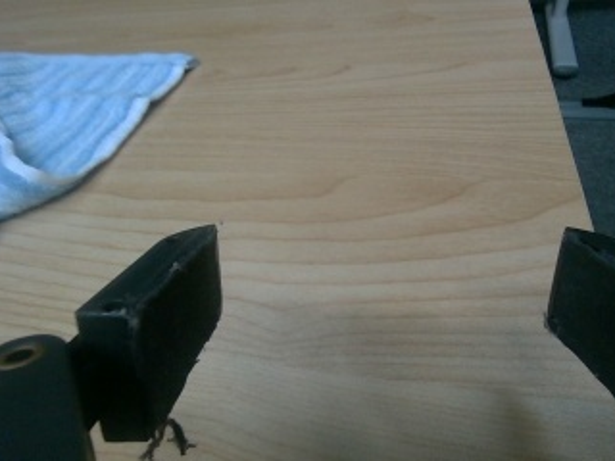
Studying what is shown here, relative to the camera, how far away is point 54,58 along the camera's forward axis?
1.034ft

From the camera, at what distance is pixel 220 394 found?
126mm

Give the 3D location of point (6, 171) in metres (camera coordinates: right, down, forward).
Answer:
(-0.134, -0.026, 0.198)

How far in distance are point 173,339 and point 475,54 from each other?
230mm

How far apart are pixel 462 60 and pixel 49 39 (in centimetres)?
32.8

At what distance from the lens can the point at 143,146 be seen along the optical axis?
0.224 metres

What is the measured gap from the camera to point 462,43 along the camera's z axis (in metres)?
0.242

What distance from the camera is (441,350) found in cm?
12.1

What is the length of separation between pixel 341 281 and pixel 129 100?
190 mm

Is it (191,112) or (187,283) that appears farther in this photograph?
(191,112)

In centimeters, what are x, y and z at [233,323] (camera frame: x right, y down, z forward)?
(-2.4, 3.1, 14.1)

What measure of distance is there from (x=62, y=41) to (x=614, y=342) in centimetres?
41.2

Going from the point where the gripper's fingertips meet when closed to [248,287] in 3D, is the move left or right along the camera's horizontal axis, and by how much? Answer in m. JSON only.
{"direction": "left", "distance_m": 0.039}

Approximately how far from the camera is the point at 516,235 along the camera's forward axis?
0.143m

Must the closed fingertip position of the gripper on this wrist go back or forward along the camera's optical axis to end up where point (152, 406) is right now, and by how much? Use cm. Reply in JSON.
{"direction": "back", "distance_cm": 4.2}

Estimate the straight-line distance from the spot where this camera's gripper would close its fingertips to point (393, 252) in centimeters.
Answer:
3.9

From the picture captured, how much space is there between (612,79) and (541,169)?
4.655 ft

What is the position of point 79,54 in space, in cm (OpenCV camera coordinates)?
(-16.7, -13.0, 32.3)

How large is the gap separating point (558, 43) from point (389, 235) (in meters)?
1.542

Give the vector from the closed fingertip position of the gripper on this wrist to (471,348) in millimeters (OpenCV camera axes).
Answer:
(30, 29, 8)

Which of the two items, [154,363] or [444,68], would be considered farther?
[444,68]

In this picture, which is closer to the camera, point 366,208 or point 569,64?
point 366,208

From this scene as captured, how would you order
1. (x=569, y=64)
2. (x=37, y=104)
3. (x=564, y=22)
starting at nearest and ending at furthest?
(x=37, y=104) → (x=569, y=64) → (x=564, y=22)

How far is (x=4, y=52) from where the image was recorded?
34.8 centimetres

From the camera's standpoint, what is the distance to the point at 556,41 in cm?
132.6

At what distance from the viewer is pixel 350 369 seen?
0.123m

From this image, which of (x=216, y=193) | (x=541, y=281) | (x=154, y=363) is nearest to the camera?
(x=154, y=363)
